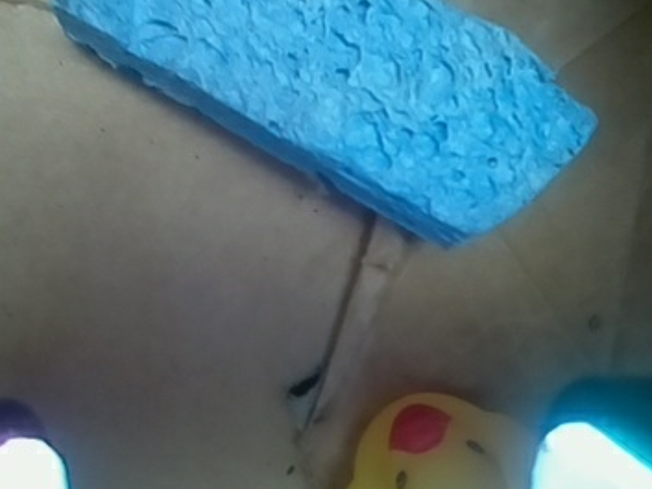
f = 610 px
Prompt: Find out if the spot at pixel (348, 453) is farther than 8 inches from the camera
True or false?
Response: False

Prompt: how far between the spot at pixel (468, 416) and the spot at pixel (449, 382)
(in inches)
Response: About 0.7 inches, straight-line.

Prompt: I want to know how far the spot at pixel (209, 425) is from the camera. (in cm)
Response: About 11.0 centimeters from the camera.

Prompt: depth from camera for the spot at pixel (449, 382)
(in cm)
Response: About 11.7 centimeters.

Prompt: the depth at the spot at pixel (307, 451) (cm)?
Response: The camera is 11.1 centimeters from the spot at pixel (307, 451).

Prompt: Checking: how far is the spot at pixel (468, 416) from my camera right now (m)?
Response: Depth: 0.099 meters.

